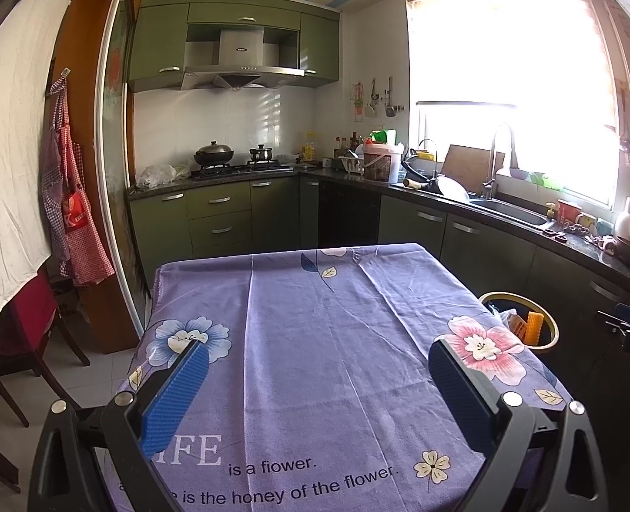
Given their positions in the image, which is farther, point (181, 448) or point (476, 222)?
point (476, 222)

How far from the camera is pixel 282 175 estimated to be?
6.279 feet

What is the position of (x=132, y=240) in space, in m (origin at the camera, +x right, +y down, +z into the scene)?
(-1.257, -0.125, 1.536)

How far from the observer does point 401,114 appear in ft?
5.498

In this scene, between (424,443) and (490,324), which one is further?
(490,324)

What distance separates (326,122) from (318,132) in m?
0.137

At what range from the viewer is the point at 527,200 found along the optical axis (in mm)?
1051

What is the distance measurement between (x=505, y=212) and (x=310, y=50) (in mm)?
1947

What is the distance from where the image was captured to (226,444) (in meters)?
0.211

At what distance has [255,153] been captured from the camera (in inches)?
78.91

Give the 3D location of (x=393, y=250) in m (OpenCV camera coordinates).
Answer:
(0.194, -0.014, 0.641)

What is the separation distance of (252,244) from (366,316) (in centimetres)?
166.5

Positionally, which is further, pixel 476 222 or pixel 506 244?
pixel 476 222

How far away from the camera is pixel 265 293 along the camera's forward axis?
493 millimetres

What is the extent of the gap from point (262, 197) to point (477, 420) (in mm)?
1946

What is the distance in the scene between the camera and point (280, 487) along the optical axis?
0.568ft

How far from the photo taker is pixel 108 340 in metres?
1.125

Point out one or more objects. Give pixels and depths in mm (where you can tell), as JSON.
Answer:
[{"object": "orange sleeve", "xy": [534, 328], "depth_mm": 422}, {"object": "soft purple cloth", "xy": [320, 354], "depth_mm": 348}, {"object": "checked apron", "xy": [75, 227]}]
